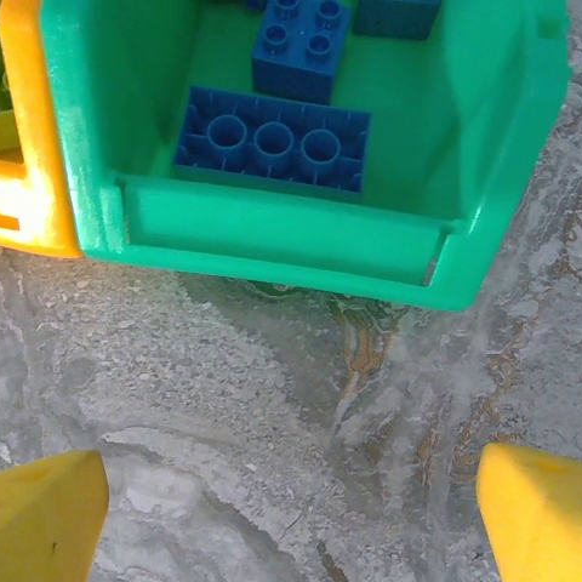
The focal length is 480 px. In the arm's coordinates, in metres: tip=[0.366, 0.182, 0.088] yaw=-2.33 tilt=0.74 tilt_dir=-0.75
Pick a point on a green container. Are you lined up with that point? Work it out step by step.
Green container: at (275, 232)
Where the gripper would land if lowered vertically: (295, 456)
Offset right in the picture ≈ -0.004 m
Offset up in the picture ≈ 0.062 m
Picture right, in the arm's axes = (cos(yaw), sin(yaw)) = (cos(-2.33), sin(-2.33)) = (-0.688, -0.725)
Picture up, in the arm's axes = (-sin(yaw), cos(yaw)) = (0.725, -0.688)
Move = offset right · picture right + offset up · picture up = -0.004 · (-0.688, -0.725) + 0.062 · (0.725, -0.688) = (0.048, -0.040) m
Goal = tip + move = (0.366, 0.182) + (0.048, -0.040) = (0.414, 0.142) m
Distance to move = √(0.048² + (-0.040)²) = 0.062 m
Lined up (within 0.02 m)? 0.062 ≥ 0.02, so no
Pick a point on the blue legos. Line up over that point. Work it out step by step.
Blue legos: at (298, 46)
Where the gripper would land if lowered vertically: (295, 456)
Offset right in the picture ≈ 0.004 m
Offset up in the picture ≈ 0.143 m
Picture right, in the arm's axes = (cos(yaw), sin(yaw)) = (cos(-2.33), sin(-2.33)) = (-0.688, -0.725)
Picture up, in the arm's axes = (-sin(yaw), cos(yaw)) = (0.725, -0.688)
Move = offset right · picture right + offset up · picture up = 0.004 · (-0.688, -0.725) + 0.143 · (0.725, -0.688) = (0.101, -0.101) m
Goal = tip + move = (0.366, 0.182) + (0.101, -0.101) = (0.467, 0.081) m
Distance to move = √(0.101² + (-0.101)²) = 0.143 m
Lined up to begin with (within 0.02 m)? 0.143 ≥ 0.02, so no
